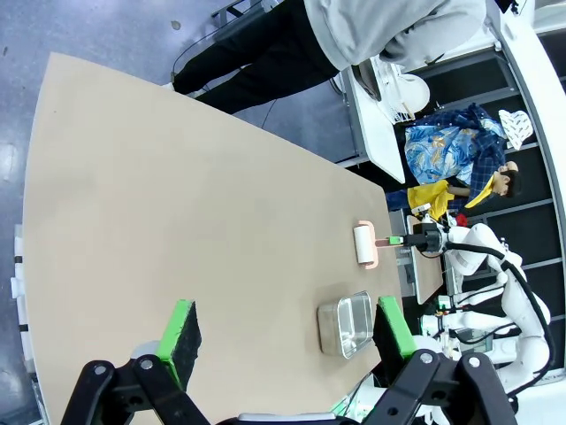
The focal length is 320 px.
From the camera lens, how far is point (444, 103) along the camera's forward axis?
3828 mm

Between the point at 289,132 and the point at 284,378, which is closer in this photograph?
the point at 284,378

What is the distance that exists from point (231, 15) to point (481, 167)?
1969 millimetres

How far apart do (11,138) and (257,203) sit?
3.336 feet

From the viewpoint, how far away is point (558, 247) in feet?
9.178

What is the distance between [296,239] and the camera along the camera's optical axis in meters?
0.637

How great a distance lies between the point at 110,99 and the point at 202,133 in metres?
0.161

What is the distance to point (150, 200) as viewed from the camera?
382 mm

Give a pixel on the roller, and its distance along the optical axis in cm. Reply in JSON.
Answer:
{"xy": [364, 245], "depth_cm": 86.2}

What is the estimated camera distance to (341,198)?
0.856 metres

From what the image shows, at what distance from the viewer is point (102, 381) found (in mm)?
86

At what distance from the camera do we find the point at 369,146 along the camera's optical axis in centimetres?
128.1

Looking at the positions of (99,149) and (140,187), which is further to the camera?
(140,187)

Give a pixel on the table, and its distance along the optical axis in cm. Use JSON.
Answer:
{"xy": [178, 196], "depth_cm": 42.0}

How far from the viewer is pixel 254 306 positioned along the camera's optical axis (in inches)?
19.57

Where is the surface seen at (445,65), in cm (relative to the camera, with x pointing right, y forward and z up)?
(232.9, 383.1, 216.5)

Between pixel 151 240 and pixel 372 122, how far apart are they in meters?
1.274

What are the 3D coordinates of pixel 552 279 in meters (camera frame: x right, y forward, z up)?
(3.233, 2.817, -0.740)

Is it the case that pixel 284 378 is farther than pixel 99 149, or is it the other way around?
pixel 284 378
